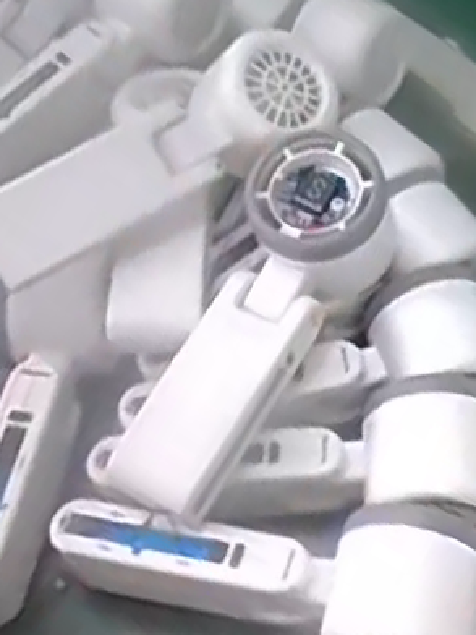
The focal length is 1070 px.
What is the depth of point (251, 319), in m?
0.421
